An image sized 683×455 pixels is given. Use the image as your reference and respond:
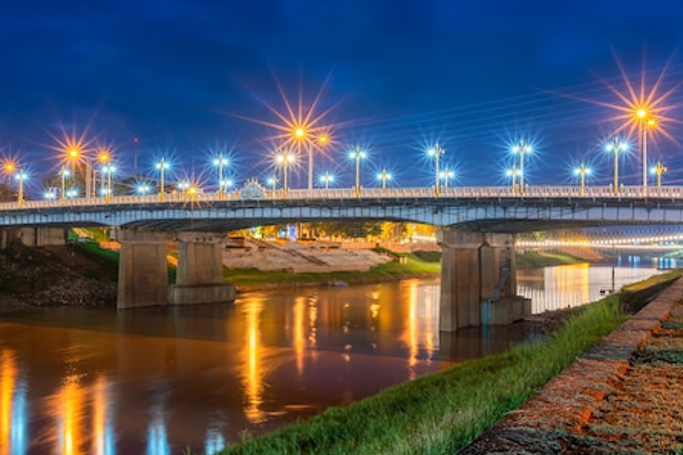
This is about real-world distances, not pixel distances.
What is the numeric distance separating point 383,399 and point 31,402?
1472 cm

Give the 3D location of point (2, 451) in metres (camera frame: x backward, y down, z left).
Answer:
(-18.95, 6.48, 9.83)

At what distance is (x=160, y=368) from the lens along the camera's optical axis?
1309 inches

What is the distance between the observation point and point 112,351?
38431mm

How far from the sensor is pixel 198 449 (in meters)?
19.0

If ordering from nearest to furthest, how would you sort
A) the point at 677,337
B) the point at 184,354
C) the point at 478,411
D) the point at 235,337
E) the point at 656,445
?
1. the point at 656,445
2. the point at 478,411
3. the point at 677,337
4. the point at 184,354
5. the point at 235,337

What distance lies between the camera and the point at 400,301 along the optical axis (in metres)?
72.7

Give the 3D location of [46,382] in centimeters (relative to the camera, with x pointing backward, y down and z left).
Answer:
(-2941, 694, 1321)

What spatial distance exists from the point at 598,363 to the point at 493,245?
46.6 m

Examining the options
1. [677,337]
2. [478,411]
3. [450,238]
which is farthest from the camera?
[450,238]

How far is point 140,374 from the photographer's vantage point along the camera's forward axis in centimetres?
3153

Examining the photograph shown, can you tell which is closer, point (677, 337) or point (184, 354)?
point (677, 337)

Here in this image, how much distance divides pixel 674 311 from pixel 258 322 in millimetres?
36012

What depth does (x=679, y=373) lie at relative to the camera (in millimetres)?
11086

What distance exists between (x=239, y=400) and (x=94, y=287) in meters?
52.3

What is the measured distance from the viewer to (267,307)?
64567 millimetres

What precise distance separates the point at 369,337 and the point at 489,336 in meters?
9.08

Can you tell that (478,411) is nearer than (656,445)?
No

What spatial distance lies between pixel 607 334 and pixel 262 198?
4552 centimetres

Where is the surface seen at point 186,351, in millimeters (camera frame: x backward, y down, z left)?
(-38558, 7225, 9055)

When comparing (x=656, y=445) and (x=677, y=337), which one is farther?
(x=677, y=337)

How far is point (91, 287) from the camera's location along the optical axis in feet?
237

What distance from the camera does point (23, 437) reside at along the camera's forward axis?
2041 cm
